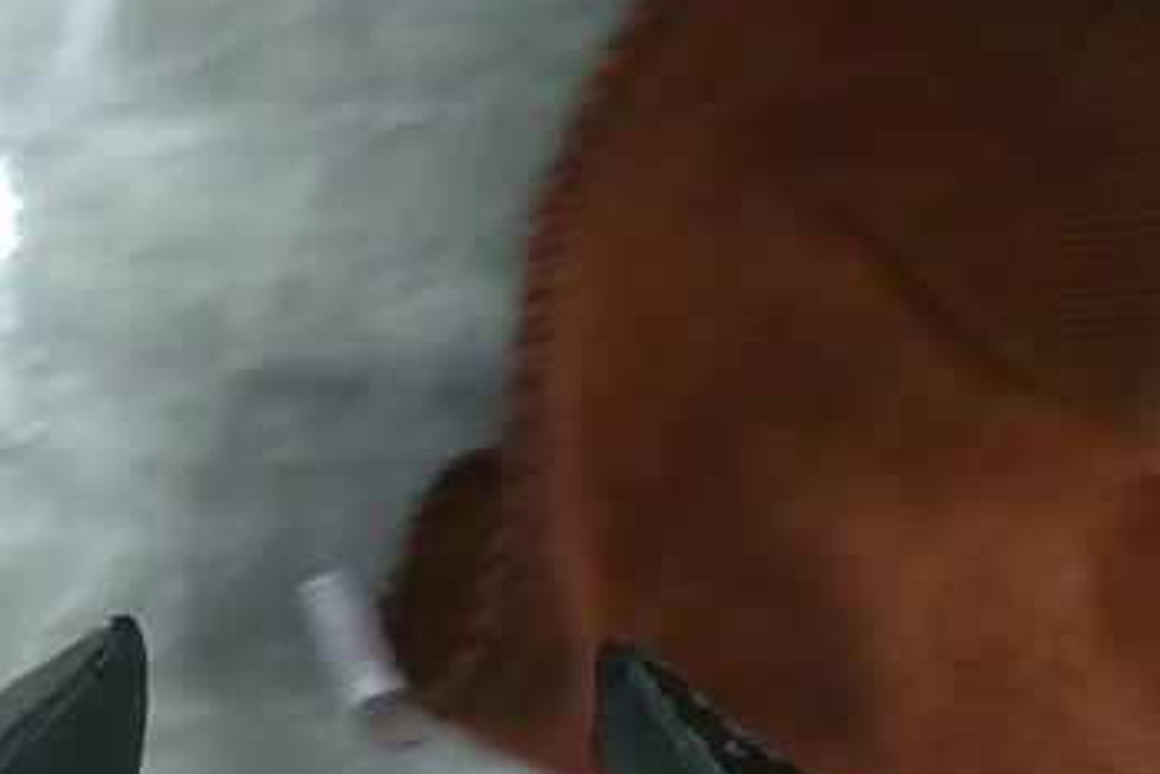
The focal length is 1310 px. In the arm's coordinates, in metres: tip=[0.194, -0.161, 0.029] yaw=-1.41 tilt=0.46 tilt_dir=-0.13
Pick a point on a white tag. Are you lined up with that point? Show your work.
White tag: at (347, 649)
Going straight down, the gripper lands at: (349, 573)
Offset right in the picture ≈ 0.000 m
Offset up in the picture ≈ -0.009 m
Picture right, in the arm's axes = (cos(yaw), sin(yaw)) = (cos(-1.41), sin(-1.41)) = (0.160, -0.987)
Picture up, in the arm's axes = (-sin(yaw), cos(yaw)) = (0.987, 0.160)
Move = offset right * picture right + offset up * picture up = 0.000 * (0.160, -0.987) + (-0.009) * (0.987, 0.160) = (-0.009, -0.001) m
Goal = tip + move = (0.194, -0.161) + (-0.009, -0.001) = (0.185, -0.162) m
Distance to move = sqrt((-0.009)^2 + (-0.001)^2) = 0.009 m
Lined up (within 0.02 m)? 0.009 < 0.02, so yes
